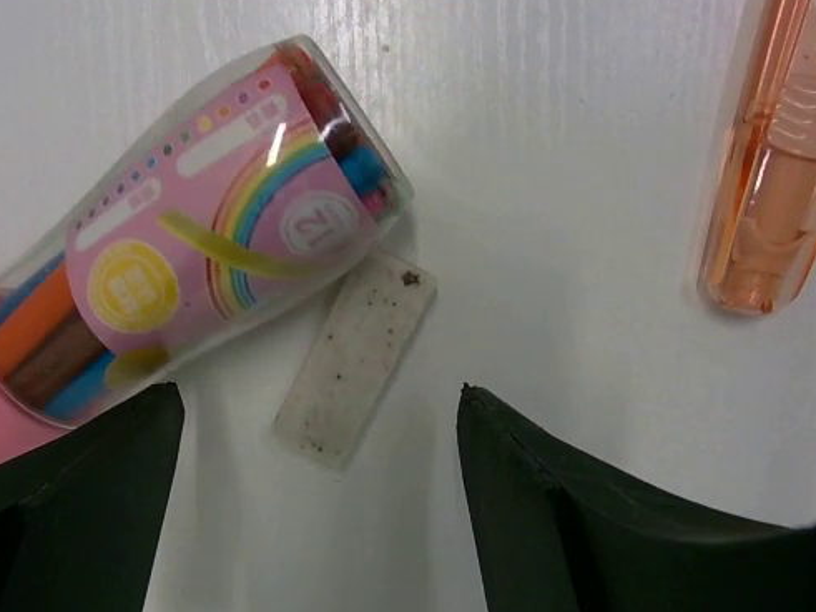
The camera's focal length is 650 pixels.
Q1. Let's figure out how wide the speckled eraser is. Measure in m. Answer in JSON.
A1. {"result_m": 0.020}

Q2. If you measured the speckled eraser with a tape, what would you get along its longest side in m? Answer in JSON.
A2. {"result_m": 0.056}

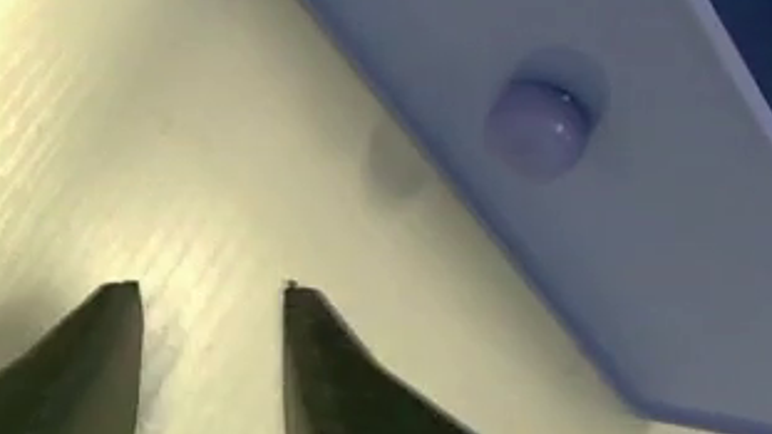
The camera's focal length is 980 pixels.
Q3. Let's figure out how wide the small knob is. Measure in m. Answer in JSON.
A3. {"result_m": 0.018}

